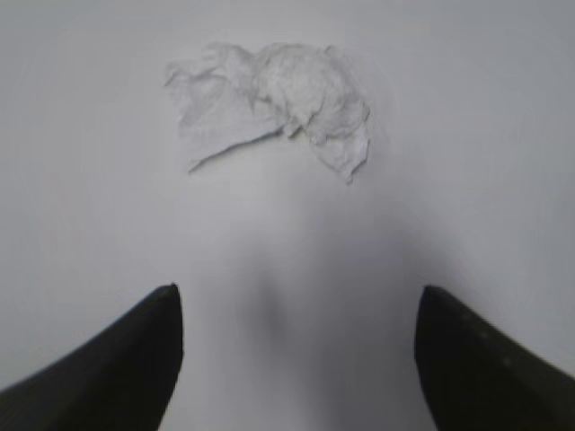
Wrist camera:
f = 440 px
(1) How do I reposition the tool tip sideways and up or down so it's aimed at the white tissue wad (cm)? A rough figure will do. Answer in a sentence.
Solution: Depth aside, aligning with the white tissue wad needs a move of 3 cm to the left and 4 cm up.
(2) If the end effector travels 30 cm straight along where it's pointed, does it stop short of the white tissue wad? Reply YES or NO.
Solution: NO
